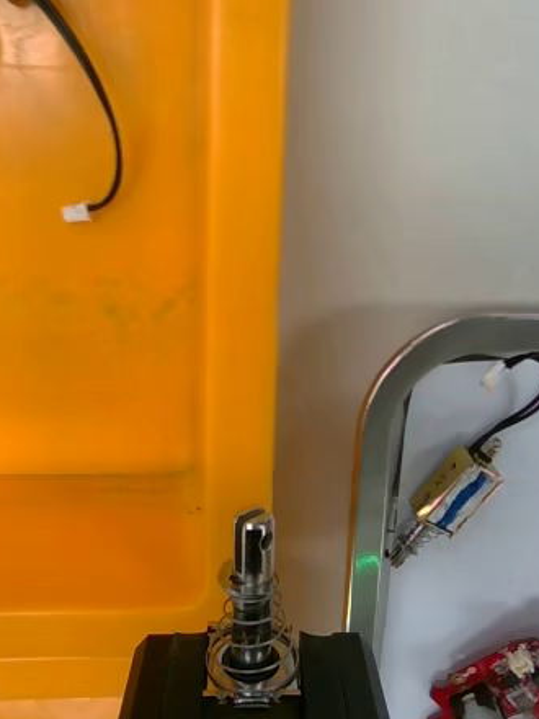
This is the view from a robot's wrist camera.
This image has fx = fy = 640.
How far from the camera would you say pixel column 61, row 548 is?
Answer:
191 mm
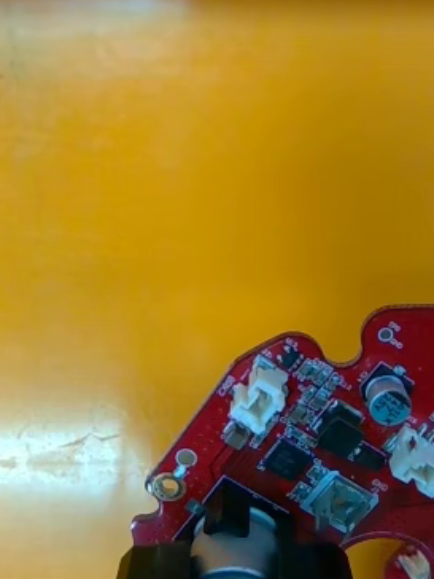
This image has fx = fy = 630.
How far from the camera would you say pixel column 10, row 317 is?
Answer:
167 mm
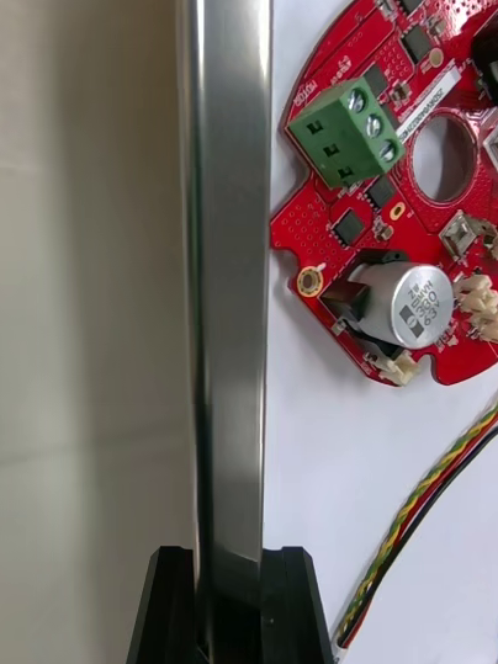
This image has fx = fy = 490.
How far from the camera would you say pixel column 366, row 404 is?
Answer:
170 mm
